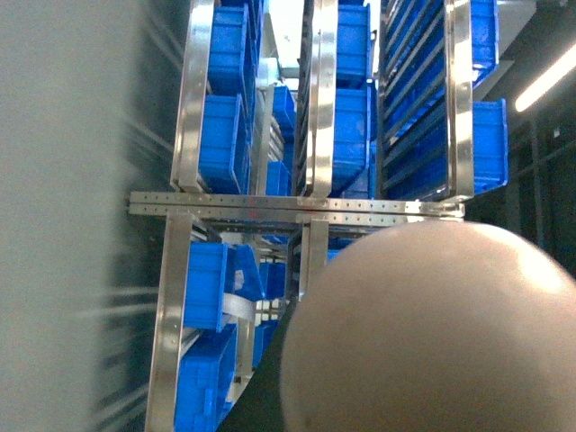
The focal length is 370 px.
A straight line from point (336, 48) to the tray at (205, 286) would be one hundred eleven centimetres long.
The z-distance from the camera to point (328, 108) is one hundred forty-four centimetres.
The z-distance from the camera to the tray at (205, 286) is one hundred forty-two centimetres.
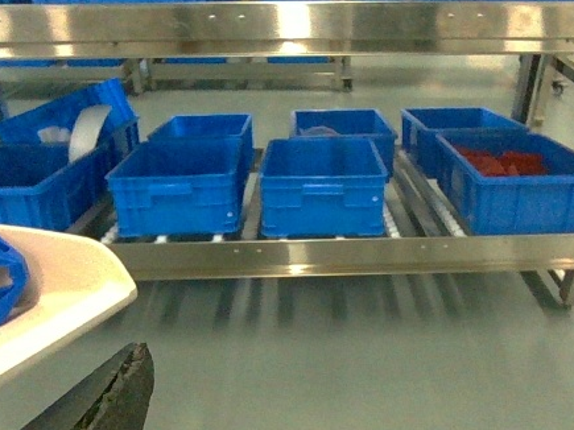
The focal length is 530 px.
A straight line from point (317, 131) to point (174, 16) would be ninety centimetres long.
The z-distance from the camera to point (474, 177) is one hundred twenty-seven centimetres.
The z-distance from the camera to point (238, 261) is one hundred thirty centimetres.
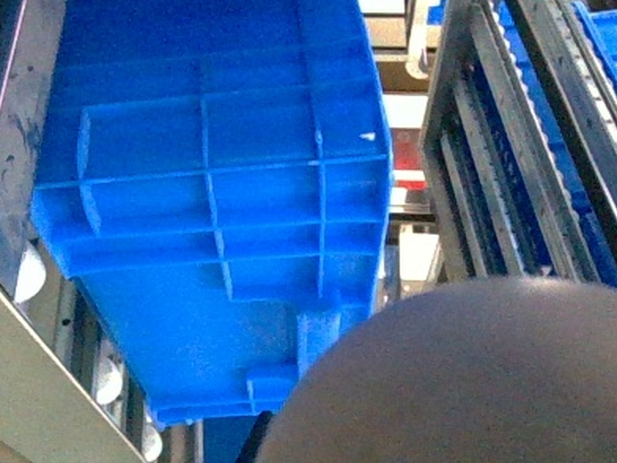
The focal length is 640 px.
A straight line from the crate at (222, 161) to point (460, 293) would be twenty centimetres long.
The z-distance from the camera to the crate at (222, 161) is twenty-seven centimetres.
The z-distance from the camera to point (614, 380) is seven centimetres.
